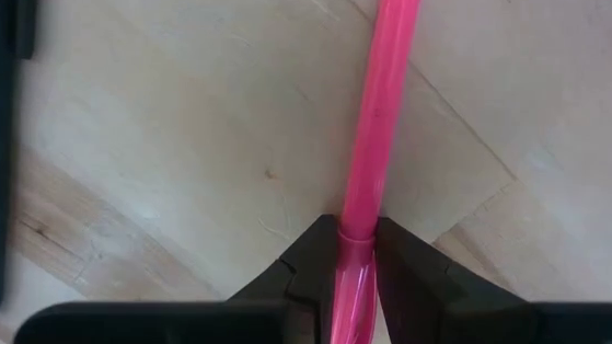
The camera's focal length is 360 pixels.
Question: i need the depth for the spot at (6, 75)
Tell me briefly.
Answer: Measured from the camera, the spot at (6, 75) is 9.6 cm away.

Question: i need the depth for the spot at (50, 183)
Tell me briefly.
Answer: Measured from the camera, the spot at (50, 183) is 11.2 cm away.

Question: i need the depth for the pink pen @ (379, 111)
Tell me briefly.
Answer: Measured from the camera, the pink pen @ (379, 111) is 8.8 cm away.

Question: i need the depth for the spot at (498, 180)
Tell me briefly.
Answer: Measured from the camera, the spot at (498, 180) is 9.7 cm away.

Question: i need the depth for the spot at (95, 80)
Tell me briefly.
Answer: Measured from the camera, the spot at (95, 80) is 9.9 cm away.

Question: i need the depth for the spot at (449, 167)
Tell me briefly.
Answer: Measured from the camera, the spot at (449, 167) is 9.8 cm away.

